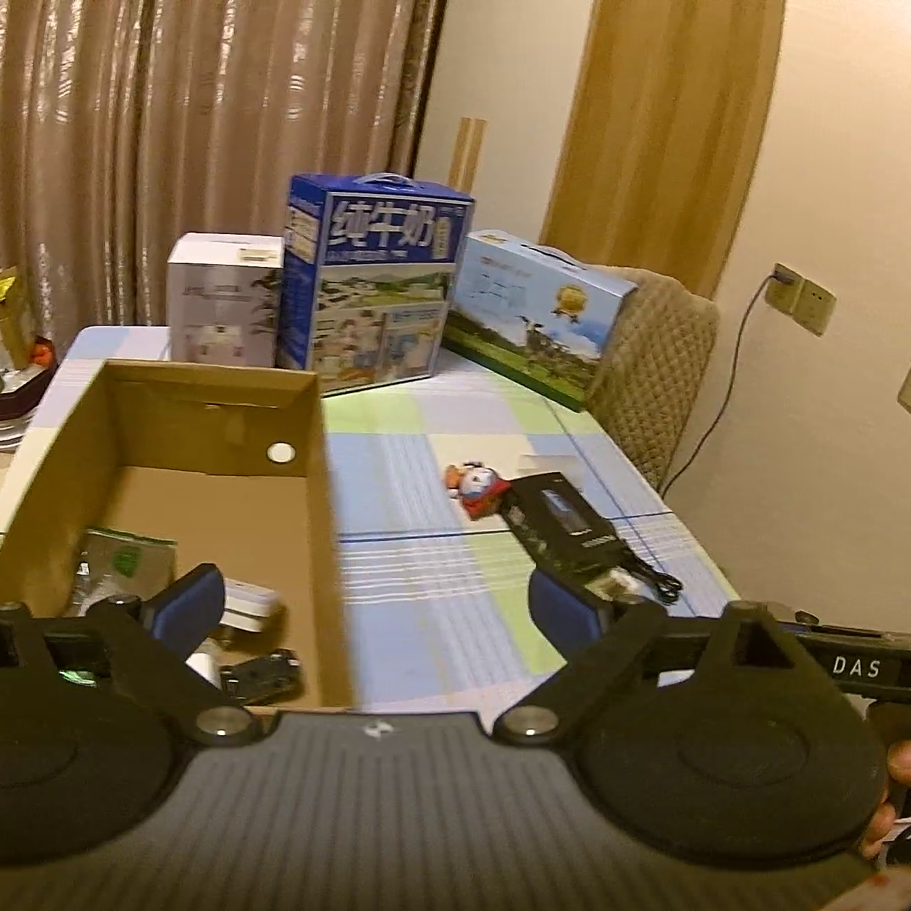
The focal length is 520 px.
Which horizontal direction does the small red toy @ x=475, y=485 take toward the brown cardboard box @ x=160, y=450 in this image, right or left?

left

Does the small red toy measure less than 4.1 inches in width?

yes

